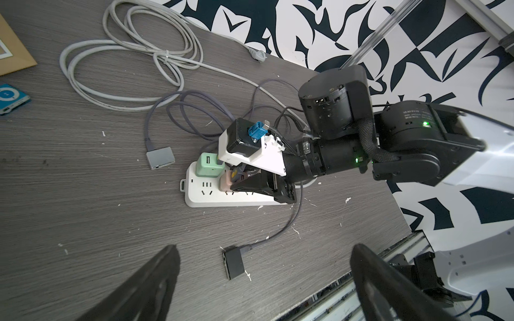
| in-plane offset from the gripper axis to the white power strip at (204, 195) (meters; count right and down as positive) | (-0.100, 0.113) |
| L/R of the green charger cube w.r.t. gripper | left |
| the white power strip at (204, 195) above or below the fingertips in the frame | above |
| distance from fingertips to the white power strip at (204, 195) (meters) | 0.240 |
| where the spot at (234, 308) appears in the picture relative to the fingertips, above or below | below |
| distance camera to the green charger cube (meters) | 0.296 |
